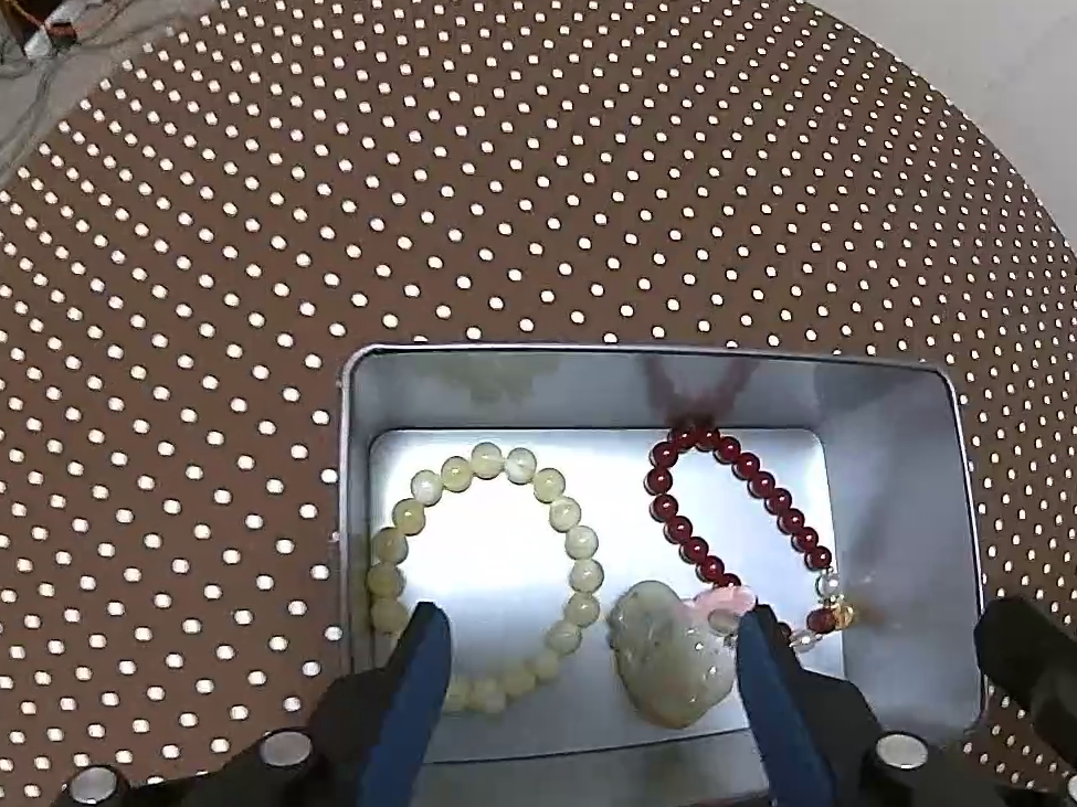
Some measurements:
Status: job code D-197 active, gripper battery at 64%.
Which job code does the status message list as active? D-197
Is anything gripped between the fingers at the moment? Nothing appears to be gripped
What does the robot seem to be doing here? Reaching in to pick up jewelry
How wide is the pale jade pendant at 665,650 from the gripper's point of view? roughly 0.030 m
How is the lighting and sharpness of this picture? The picture is well lit but slightly soft and grainy, with a bright glare on the shiny metal.
